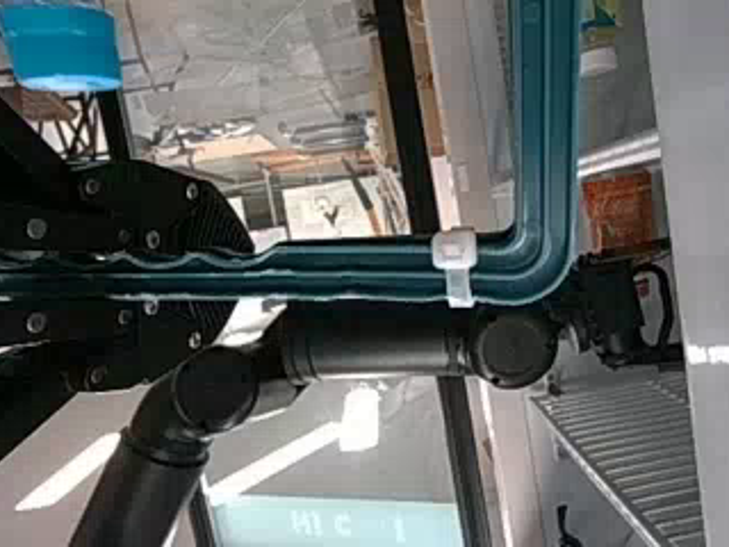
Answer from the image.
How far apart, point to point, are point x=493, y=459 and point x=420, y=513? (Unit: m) 0.163m
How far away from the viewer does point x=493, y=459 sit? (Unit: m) 0.694m
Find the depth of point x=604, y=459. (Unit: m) 0.457m
